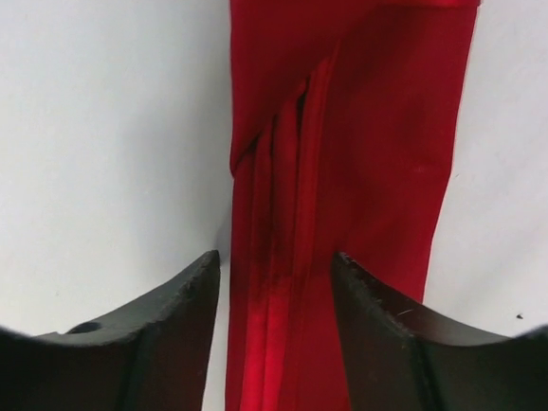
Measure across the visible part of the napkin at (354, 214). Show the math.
Real span: about 8.4 cm
Edge pixels: (232, 213), (438, 215)
Span in the image = sqrt((438 - 232)^2 + (215 - 213)^2) = 206 px
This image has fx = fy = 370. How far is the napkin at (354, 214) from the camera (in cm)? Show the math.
Depth = focal length * real span / span in the image = 370 * 8.4 / 206 = 15.1 cm
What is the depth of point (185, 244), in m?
0.152
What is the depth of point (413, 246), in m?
0.154
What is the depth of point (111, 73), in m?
0.128
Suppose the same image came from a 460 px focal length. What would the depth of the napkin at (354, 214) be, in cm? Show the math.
Depth = focal length * real span / span in the image = 460 * 8.4 / 206 = 18.8 cm
